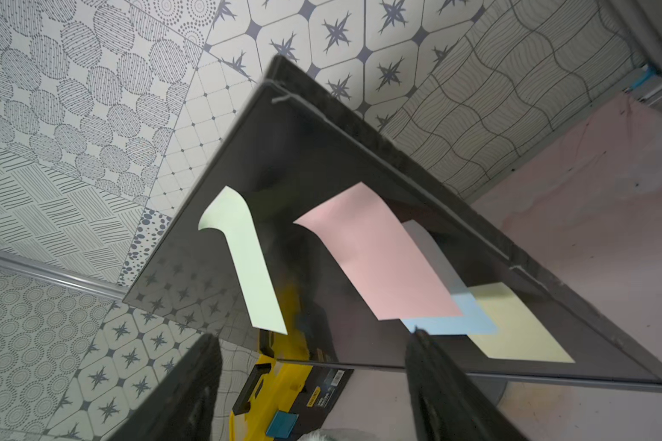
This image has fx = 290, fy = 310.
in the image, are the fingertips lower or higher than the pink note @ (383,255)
In the image, the fingertips appear lower than the pink note @ (383,255).
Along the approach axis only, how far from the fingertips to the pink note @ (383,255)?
Looks like 5 centimetres.
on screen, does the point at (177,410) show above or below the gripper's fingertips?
In the picture, the point at (177,410) is below the gripper's fingertips.
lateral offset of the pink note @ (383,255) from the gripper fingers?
Just about 3 centimetres to the right.
